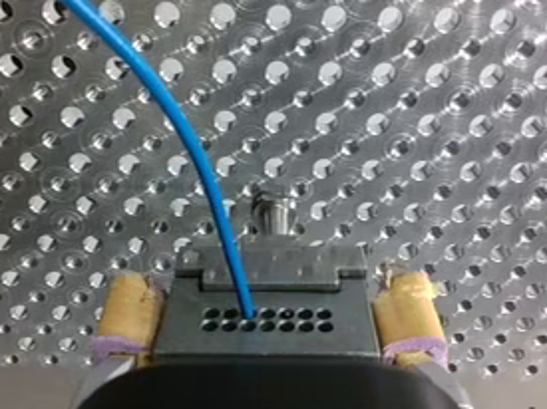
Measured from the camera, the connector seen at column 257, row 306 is 12.0 cm away.
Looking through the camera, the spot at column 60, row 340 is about 29.2 cm away.
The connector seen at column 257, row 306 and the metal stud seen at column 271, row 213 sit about 12.8 cm from each other.
